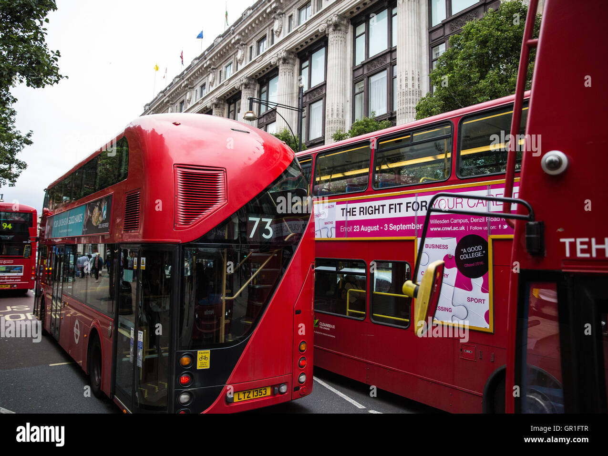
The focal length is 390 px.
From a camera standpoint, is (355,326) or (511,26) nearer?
(355,326)

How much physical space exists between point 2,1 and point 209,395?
944 centimetres

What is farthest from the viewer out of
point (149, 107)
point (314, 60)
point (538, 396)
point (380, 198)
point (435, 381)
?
point (149, 107)

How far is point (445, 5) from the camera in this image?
20063mm

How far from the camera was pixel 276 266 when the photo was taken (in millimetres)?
5034

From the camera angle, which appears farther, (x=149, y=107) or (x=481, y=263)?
(x=149, y=107)

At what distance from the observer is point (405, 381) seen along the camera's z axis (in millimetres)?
5933

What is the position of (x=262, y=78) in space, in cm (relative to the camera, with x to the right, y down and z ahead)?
(-361, -1281, 3383)

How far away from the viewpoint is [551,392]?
2243mm

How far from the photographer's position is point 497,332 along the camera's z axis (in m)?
4.86

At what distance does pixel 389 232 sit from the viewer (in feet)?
20.8

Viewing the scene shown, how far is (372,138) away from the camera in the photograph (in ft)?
22.5

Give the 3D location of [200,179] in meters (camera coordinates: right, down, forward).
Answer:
(-1.19, -0.56, 4.51)

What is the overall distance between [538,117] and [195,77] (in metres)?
47.8

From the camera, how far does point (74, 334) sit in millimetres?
7473

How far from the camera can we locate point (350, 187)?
7172 mm

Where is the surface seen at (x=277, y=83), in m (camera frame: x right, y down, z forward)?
(-2.10, -11.56, 31.43)

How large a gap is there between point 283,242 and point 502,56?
32.4ft

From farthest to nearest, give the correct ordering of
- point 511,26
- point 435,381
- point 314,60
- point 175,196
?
point 314,60 > point 511,26 > point 435,381 > point 175,196

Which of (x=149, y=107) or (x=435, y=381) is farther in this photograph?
(x=149, y=107)

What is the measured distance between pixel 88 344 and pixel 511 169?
6643 mm

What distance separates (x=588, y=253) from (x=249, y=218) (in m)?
3.42

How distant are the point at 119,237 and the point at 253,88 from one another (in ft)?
105
